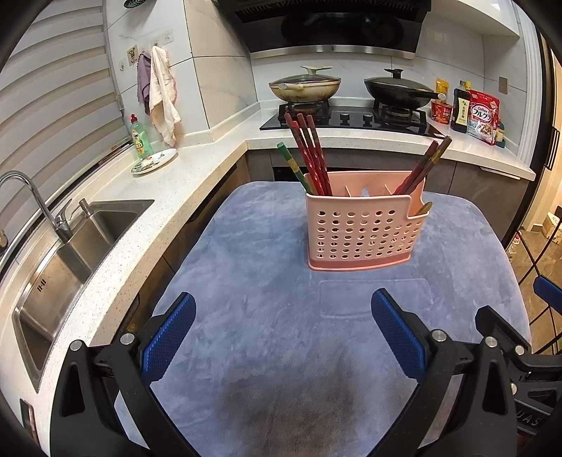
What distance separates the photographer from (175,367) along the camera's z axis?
0.235 m

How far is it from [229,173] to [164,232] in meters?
0.311

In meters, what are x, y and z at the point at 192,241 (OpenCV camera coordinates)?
(-0.219, 0.033, 0.500)

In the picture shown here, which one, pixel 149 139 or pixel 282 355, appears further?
pixel 149 139

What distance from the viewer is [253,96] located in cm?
106.3

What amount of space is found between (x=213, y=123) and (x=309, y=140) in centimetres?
64.3

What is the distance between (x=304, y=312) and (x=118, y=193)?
2.318ft

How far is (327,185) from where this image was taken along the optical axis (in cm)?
29.5

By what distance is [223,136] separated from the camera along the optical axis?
0.804 meters

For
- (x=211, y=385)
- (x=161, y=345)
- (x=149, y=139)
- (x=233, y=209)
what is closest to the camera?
(x=161, y=345)

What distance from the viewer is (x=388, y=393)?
0.184 meters

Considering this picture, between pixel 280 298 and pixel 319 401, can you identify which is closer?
pixel 319 401

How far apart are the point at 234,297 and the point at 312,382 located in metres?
0.174

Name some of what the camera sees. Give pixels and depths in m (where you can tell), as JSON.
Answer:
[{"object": "cloth-covered table", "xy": [253, 334], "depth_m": 0.273}, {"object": "steel sink", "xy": [63, 267]}, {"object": "plate", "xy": [155, 161], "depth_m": 0.706}, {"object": "pink perforated utensil holder", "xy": [362, 232], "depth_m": 0.282}]

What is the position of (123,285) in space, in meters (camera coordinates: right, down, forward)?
(-0.270, 0.098, 0.286)

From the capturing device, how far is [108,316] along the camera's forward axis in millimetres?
247

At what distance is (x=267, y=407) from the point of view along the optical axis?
7.63 inches

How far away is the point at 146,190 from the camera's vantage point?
0.543 m
